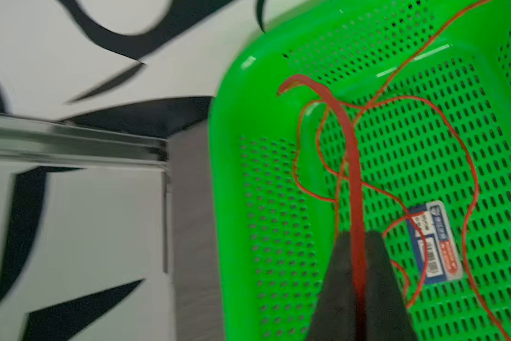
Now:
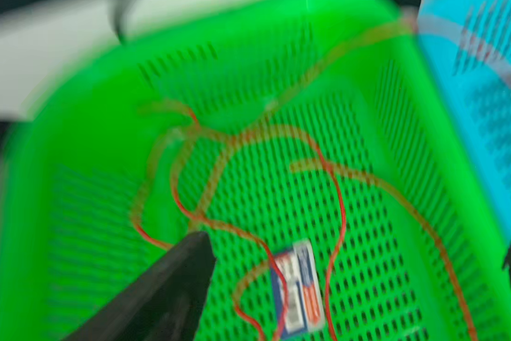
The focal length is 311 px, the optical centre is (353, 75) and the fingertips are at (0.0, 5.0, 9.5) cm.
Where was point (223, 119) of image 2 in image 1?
[349, 90]
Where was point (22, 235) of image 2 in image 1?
[228, 186]
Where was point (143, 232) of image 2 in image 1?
[301, 185]
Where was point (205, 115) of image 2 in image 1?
[334, 87]
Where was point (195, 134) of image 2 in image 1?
[328, 105]
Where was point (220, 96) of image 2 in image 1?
[345, 70]
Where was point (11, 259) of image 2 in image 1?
[225, 203]
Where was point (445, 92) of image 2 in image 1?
out of view
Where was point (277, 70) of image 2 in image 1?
[394, 40]
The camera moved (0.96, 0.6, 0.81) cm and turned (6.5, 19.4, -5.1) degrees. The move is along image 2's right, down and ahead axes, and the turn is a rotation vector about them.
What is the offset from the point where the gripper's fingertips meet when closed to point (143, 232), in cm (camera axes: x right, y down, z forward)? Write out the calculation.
Match in image 1: (301, 185)
Lens distortion: small, but non-square pixels can throw off triangulation
Depth ≈ 23.8 cm
Right of the camera ≈ -16.1 cm
Down from the camera ≈ 11.3 cm
From the fingertips = (right, down, depth) - fingertips = (-16.1, 11.3, 23.8) - (0.0, 5.0, 9.5) = (-16.1, 6.3, 14.3) cm
Between the fingers? no
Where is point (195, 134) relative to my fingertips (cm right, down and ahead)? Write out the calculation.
Match in image 1: (328, 105)
Lens distortion: small, but non-square pixels can throw off triangulation
Depth ≈ 28.1 cm
Right of the camera ≈ -14.3 cm
Down from the camera ≈ 5.1 cm
From the fingertips = (right, down, depth) - fingertips = (-14.3, 5.1, 28.1) - (0.0, 5.0, 9.5) = (-14.3, 0.1, 18.6) cm
Between the fingers? no
